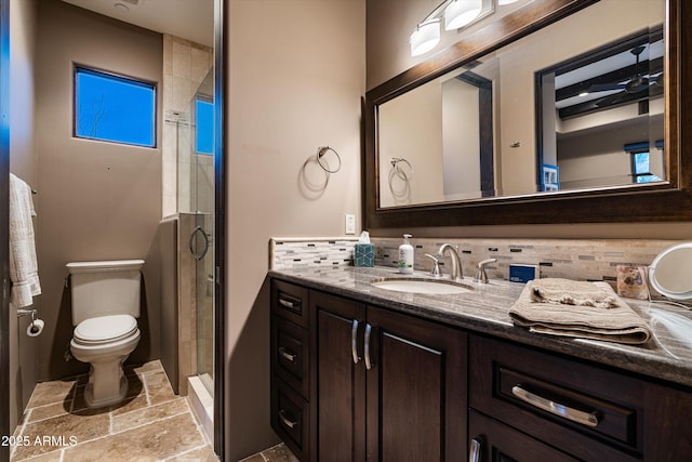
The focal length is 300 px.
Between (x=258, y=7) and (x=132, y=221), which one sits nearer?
(x=258, y=7)

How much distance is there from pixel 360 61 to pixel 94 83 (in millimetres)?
2336

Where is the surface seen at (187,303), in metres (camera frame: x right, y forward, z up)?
(-1.07, 2.05, -0.49)

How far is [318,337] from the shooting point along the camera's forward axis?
47.7 inches

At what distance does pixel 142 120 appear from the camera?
109 inches

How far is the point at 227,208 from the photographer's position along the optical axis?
1444 millimetres

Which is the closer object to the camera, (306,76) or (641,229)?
(641,229)

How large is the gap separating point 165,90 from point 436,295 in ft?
9.85

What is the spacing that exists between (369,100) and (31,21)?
7.99 ft

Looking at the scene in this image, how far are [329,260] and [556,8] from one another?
144cm

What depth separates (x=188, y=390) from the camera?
2.04 m

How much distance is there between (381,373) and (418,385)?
157 millimetres

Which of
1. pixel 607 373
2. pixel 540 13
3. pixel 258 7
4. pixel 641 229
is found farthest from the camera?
pixel 258 7

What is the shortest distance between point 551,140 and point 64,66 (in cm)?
335

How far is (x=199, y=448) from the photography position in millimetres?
1574

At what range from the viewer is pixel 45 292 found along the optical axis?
2.28 meters

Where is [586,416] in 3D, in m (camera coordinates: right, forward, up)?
(0.41, 0.52, -0.32)

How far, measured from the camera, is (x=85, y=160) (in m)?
2.43

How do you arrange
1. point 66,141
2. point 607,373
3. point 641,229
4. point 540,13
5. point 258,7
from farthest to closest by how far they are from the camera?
point 66,141, point 258,7, point 540,13, point 641,229, point 607,373

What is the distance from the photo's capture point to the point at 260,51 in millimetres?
1538

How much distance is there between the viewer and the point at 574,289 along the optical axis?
0.76 m

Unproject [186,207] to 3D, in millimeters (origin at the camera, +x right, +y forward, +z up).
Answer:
(-1254, 2383, 187)

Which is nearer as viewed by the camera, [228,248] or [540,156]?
[540,156]
